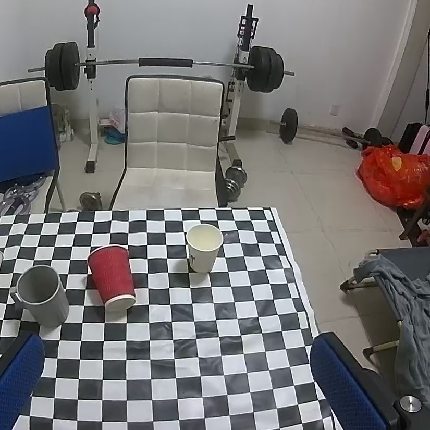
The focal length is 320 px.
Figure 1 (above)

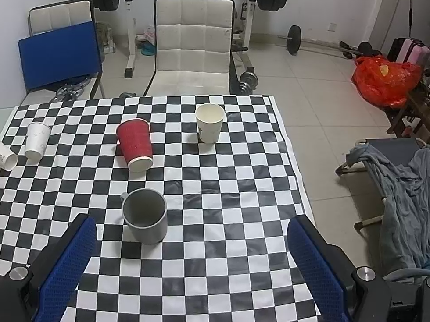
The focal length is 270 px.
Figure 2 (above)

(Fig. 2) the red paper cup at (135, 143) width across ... 75 mm
